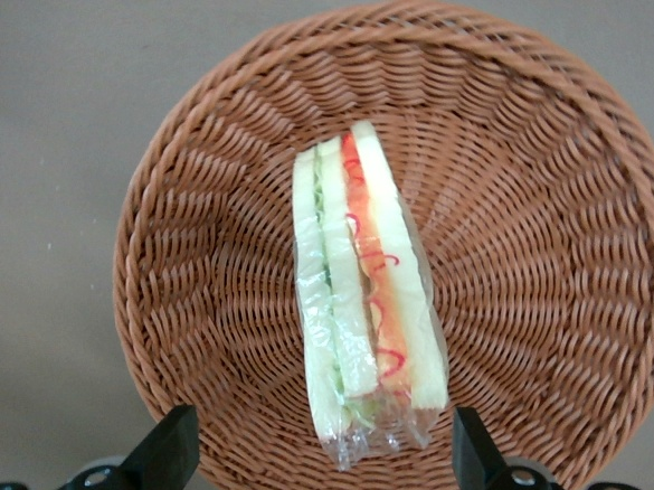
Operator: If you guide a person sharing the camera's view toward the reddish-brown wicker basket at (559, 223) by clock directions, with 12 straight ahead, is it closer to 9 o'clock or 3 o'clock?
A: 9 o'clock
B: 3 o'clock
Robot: B: 3 o'clock
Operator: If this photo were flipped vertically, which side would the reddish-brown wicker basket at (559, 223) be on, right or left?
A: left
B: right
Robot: B: right
